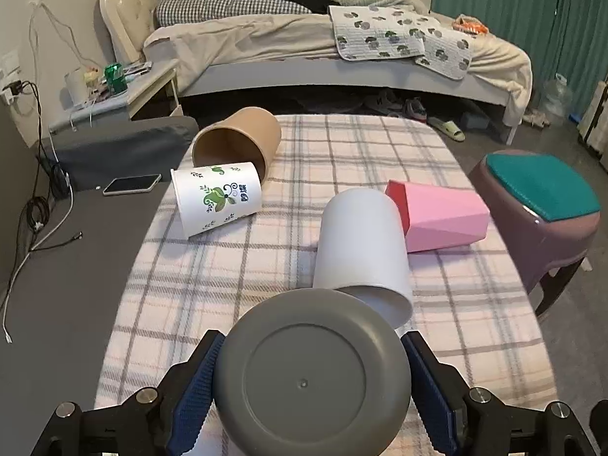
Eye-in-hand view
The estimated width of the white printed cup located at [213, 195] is 6 cm.
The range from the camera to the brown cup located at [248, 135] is 28 cm.
